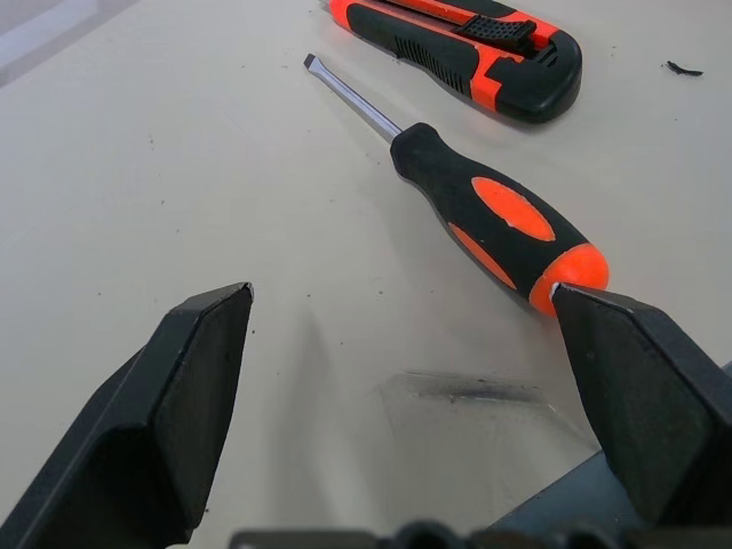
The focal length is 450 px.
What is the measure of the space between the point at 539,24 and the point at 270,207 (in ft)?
0.387

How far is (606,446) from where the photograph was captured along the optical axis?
80 mm

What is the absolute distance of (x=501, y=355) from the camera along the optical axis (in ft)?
0.387

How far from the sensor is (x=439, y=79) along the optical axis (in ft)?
0.577

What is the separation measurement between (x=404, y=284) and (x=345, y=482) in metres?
0.056

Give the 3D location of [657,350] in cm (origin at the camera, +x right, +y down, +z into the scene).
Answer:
(4.3, 1.1, 6.7)

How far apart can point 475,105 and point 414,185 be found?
4.2 cm

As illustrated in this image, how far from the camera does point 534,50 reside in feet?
0.534

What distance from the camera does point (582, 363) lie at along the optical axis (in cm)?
8.9

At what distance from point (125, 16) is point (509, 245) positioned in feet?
0.958

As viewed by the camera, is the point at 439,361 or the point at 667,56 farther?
the point at 667,56

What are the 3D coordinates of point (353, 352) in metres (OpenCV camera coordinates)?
(-0.003, 0.022, 0.128)

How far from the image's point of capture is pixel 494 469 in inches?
4.20

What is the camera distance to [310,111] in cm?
18.3

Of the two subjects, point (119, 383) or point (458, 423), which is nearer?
point (119, 383)

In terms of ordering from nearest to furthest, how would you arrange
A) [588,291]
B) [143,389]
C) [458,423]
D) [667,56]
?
[143,389] → [588,291] → [458,423] → [667,56]

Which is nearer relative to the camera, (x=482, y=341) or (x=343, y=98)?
(x=482, y=341)

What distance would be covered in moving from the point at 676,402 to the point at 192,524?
0.073m

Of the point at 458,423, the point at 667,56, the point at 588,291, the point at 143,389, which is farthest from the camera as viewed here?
the point at 667,56

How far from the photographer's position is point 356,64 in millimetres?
191

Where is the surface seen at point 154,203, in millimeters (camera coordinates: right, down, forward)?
(-85, -29, 180)

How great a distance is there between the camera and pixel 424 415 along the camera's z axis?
4.54 inches

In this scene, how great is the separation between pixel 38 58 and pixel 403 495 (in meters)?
0.343
